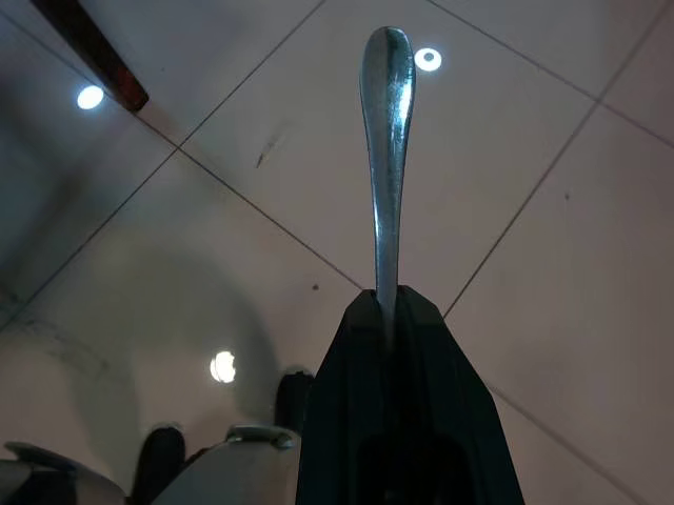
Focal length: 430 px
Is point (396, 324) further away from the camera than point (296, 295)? nope
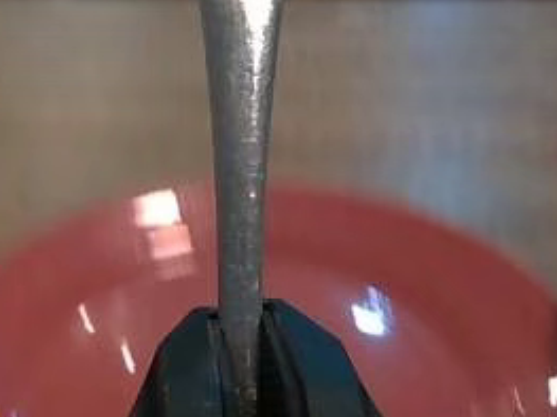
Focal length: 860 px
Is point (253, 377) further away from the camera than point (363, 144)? nope
